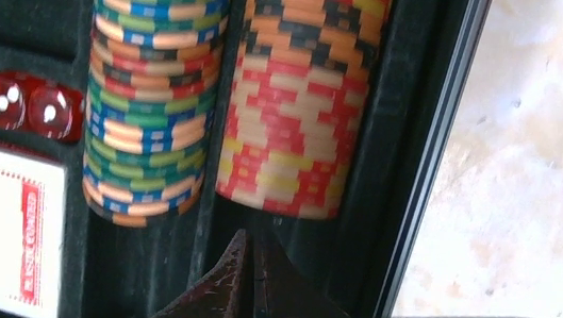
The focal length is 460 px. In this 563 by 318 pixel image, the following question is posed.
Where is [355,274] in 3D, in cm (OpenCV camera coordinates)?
(2.3, 3.6, 14.0)

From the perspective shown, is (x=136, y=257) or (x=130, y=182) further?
(x=136, y=257)

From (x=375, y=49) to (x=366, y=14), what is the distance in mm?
11

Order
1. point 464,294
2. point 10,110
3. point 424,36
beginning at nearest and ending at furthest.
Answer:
1. point 424,36
2. point 10,110
3. point 464,294

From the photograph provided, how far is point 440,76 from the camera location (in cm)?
11.9

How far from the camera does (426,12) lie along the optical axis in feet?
0.393

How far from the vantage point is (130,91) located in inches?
5.01

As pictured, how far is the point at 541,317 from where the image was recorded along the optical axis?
17.3cm

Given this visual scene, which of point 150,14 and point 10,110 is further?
point 10,110

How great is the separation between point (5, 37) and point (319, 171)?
12.8 centimetres

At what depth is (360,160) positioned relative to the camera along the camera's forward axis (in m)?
0.132

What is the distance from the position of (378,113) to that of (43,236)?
0.415 feet

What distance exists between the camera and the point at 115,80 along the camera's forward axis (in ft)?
0.418

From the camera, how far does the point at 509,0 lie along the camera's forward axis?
14.8 centimetres

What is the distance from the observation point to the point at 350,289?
0.142m

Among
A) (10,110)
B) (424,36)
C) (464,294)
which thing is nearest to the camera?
(424,36)

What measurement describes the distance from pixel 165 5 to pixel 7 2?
82mm

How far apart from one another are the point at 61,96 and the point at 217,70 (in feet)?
0.184

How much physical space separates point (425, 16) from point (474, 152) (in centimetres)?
6.2

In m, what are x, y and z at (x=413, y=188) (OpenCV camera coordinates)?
(0.033, 0.008, 0.117)

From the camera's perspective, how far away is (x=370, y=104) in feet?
0.421

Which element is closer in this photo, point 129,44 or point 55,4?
point 129,44

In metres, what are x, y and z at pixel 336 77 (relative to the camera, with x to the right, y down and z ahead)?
(0.014, -0.021, 0.119)
